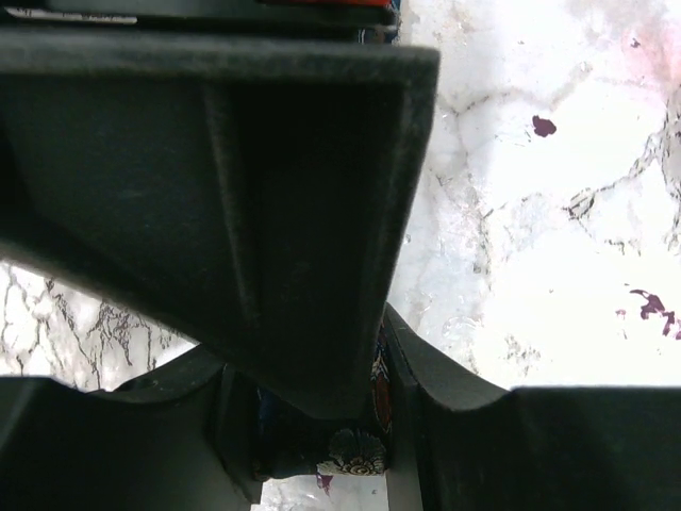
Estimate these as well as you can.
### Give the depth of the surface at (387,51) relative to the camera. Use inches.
1.8

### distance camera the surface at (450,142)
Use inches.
6.2

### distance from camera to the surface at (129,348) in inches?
6.0

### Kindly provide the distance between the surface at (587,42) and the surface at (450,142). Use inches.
2.7

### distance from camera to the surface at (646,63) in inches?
6.3

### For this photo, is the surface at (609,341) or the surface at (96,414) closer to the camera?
surface at (96,414)

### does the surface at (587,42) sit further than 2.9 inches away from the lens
yep

